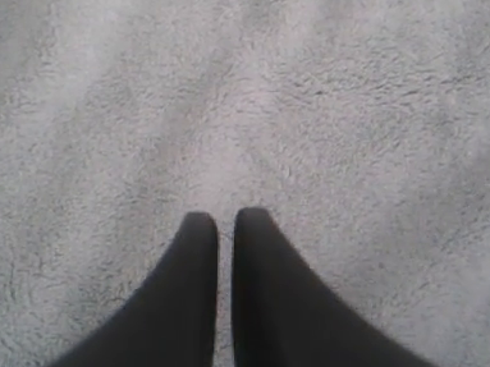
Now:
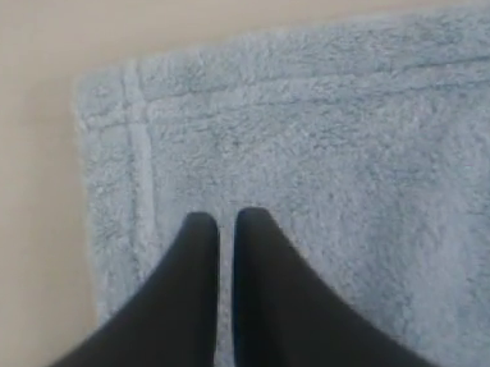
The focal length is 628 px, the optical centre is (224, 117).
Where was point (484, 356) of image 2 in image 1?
[137, 18]
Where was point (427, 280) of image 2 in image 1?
out of view
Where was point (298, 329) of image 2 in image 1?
on the gripper
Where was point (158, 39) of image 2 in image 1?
out of view
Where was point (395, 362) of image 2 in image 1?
on the gripper
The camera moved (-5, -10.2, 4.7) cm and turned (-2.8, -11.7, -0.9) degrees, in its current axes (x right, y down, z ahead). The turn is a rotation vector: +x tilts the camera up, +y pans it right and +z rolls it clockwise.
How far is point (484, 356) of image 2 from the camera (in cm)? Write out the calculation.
Match in image 1: (137, 18)
Lens distortion: small
With the camera's turn undone = (137, 18) rotated by (2.8, 11.7, 0.9) degrees = (267, -13)
Parallax in y = -13 − 356 = -369 px
Pixels from centre = -13 − 117 = -130 px
Depth = (focal length × move down − pixels from centre × move ahead) ÷ parallax = (628 × (-10.2) − (-130) × 4.7) ÷ (-369) = (-6405.6 − (-611)) ÷ (-369) = -5794.6 ÷ (-369) = 15.7 cm
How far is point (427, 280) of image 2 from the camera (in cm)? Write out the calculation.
Match in image 1: out of view, so can't triangulate
Depth ≈ 16.2 cm
